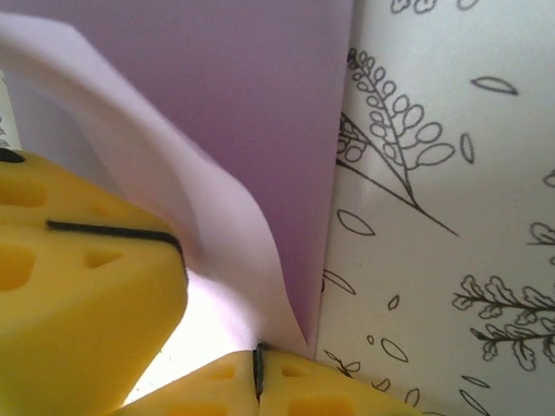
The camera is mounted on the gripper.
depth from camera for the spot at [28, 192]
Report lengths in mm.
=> Roughly 76 millimetres.
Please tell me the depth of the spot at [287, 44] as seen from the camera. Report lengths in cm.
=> Roughly 6.2 centimetres.
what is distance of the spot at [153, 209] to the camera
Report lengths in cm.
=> Roughly 9.3 centimetres.
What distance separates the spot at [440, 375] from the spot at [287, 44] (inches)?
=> Roughly 2.3 inches.
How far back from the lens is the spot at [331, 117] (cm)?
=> Roughly 6.3 centimetres.
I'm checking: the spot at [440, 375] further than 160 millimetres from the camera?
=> No.
